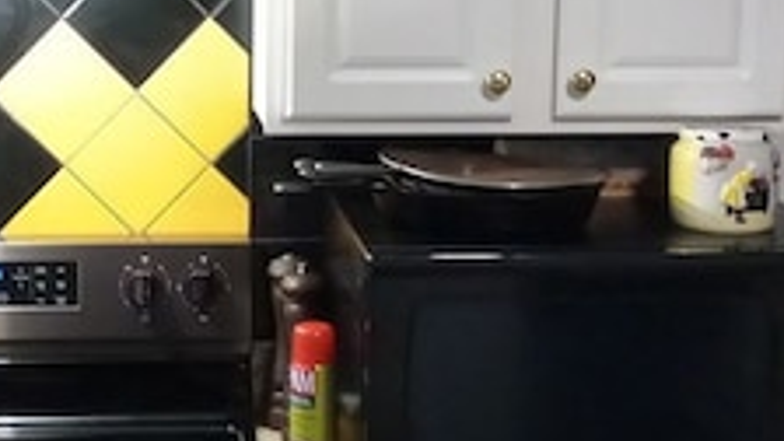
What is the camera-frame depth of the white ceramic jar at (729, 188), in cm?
183.6
